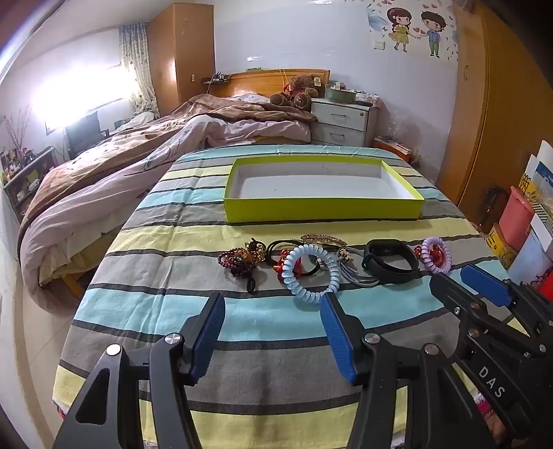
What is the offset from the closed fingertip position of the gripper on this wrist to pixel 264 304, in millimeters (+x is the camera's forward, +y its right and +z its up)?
(45, -8, -19)

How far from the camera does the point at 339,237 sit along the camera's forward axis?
0.788 ft

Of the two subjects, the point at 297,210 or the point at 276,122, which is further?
the point at 276,122

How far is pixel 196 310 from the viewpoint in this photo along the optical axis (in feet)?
0.546

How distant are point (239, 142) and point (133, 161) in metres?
0.508

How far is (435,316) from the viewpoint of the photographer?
150 mm

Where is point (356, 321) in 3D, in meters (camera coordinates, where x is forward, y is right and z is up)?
(0.089, 0.038, -0.037)

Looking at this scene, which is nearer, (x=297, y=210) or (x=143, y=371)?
(x=143, y=371)

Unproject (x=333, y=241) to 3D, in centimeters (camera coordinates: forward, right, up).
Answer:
(22.9, 6.5, 0.0)

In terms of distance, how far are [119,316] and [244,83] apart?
2.343 metres

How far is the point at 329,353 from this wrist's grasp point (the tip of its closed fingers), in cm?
6.5

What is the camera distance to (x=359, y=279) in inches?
7.61

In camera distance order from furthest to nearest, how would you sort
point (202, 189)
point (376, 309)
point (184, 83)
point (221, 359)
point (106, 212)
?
point (184, 83) → point (106, 212) → point (202, 189) → point (376, 309) → point (221, 359)

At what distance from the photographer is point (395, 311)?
0.162m

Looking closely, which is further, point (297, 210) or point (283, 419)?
point (297, 210)

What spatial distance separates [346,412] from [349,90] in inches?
75.51

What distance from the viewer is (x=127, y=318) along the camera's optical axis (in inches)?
5.95

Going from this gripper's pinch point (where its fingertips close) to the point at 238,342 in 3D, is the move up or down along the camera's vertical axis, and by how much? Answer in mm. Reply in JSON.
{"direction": "down", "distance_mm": 42}

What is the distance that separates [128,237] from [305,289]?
0.764 ft

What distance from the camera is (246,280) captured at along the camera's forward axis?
0.641 feet

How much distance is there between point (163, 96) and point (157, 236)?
271.4cm

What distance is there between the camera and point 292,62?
1.449 meters

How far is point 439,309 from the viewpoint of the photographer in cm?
15.4

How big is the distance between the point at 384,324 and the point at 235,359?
12.4 cm

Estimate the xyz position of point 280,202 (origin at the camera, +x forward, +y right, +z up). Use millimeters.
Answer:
(239, 7, 45)

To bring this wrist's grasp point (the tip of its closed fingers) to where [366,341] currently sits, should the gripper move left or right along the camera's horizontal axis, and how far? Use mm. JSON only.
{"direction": "right", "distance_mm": 38}

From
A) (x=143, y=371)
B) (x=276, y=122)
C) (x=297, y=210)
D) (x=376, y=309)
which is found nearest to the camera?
(x=143, y=371)
